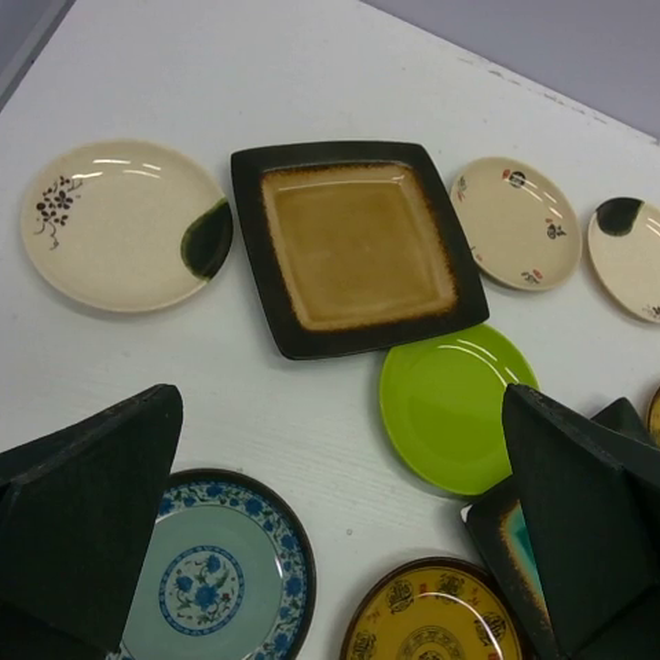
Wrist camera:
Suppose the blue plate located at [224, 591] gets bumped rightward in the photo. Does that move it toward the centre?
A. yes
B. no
A
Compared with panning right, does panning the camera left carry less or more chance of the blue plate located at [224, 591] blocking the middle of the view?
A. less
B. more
B
